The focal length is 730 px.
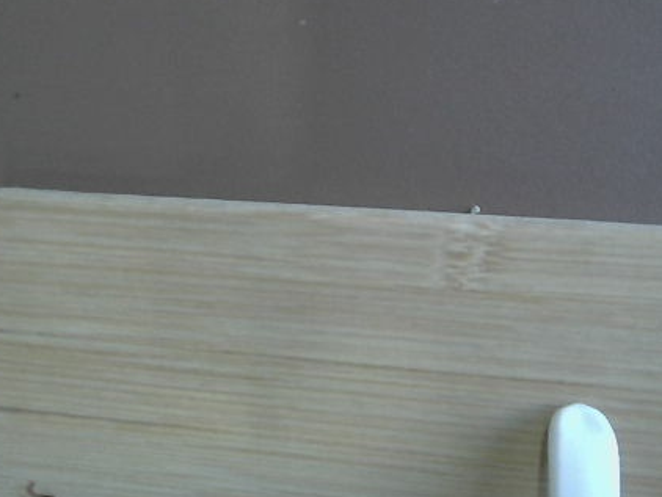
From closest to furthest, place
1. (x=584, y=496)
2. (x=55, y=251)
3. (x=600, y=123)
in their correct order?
(x=584, y=496), (x=600, y=123), (x=55, y=251)

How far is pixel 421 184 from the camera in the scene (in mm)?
208

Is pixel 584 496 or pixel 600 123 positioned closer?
pixel 584 496

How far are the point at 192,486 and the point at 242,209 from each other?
0.08m

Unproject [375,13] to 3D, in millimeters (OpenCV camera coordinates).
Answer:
(13, -68, 207)

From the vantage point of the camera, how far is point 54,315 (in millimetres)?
219

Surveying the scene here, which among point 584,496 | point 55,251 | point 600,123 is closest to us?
point 584,496

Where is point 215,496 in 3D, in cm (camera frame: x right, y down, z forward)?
(-3.2, 7.0, 21.3)

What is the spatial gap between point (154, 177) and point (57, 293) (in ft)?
0.14

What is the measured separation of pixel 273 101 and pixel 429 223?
61 millimetres

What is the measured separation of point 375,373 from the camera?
200 millimetres

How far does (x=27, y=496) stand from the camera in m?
0.23

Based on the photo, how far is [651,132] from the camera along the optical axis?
19.4 cm

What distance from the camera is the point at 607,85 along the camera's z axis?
0.20 metres

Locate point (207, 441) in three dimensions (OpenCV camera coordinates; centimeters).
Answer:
(-3.5, 5.4, 21.2)

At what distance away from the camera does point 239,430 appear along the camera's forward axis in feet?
0.69

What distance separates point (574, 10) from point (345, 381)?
0.12 meters

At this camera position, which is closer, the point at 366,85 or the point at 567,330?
the point at 567,330

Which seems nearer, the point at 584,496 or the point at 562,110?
the point at 584,496

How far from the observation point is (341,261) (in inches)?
7.85

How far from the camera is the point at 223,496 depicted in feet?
0.70

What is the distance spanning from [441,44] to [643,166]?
0.218 feet

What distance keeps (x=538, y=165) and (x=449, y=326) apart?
0.05 m
